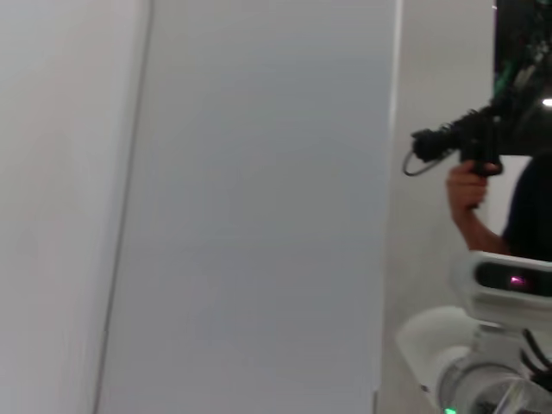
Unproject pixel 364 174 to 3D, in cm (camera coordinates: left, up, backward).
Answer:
(-13.3, 4.9, -74.2)

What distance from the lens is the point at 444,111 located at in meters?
1.649

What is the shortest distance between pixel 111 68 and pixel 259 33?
0.225m

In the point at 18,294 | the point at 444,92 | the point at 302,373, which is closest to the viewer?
the point at 18,294

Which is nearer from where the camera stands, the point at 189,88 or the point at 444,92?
the point at 189,88

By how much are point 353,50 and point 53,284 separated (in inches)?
20.50

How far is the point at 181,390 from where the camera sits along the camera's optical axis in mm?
746

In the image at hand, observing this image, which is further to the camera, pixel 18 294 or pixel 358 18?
pixel 358 18

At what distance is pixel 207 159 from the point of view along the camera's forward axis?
2.593 ft

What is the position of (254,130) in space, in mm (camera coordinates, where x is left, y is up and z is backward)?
(24, 117, -783)

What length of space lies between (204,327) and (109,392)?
168 mm

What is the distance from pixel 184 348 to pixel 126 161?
29.8 cm

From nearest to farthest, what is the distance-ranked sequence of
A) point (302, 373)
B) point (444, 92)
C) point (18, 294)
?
1. point (18, 294)
2. point (302, 373)
3. point (444, 92)

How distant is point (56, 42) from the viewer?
2.083 ft

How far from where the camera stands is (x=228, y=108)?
2.611ft

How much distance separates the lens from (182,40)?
829mm

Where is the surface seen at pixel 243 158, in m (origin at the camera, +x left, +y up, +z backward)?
(0.040, 0.076, -0.779)

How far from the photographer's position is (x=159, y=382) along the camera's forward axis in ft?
2.474

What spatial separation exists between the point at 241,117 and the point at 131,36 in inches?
8.43

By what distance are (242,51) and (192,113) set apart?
122 mm

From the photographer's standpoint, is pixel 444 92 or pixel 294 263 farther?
pixel 444 92

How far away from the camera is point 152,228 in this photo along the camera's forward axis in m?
0.791

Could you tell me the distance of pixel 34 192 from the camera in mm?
610
